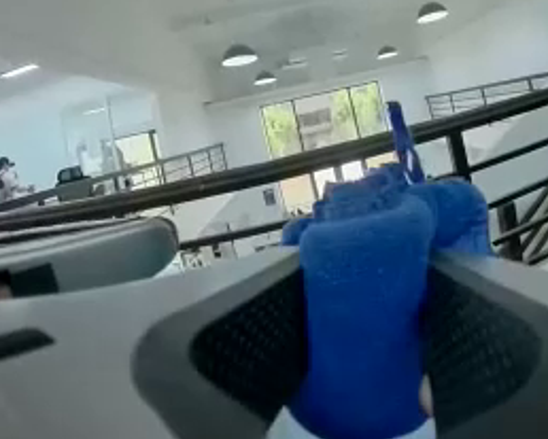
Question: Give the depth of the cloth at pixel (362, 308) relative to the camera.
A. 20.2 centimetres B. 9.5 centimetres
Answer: B

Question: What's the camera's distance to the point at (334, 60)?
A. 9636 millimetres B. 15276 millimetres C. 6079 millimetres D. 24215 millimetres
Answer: C

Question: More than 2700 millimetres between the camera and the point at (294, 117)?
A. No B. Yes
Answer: B

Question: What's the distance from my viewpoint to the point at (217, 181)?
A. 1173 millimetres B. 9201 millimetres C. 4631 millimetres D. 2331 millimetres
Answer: A

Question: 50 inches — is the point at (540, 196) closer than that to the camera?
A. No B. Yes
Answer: A

